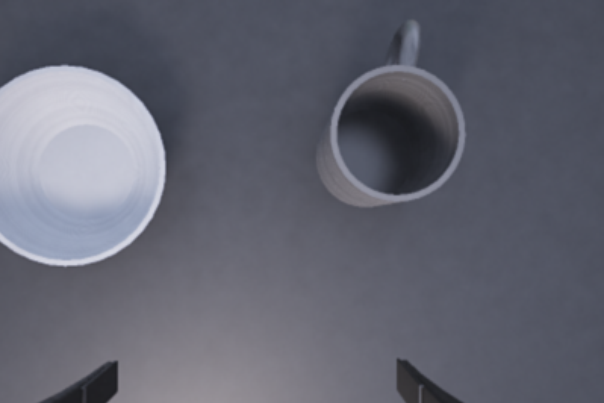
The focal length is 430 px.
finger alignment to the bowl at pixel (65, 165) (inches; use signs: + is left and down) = +5, -4
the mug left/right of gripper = right
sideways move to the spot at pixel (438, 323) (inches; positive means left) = -5
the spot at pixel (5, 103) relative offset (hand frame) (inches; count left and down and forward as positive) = +6, -5, +4
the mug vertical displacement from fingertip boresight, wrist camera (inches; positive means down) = -5
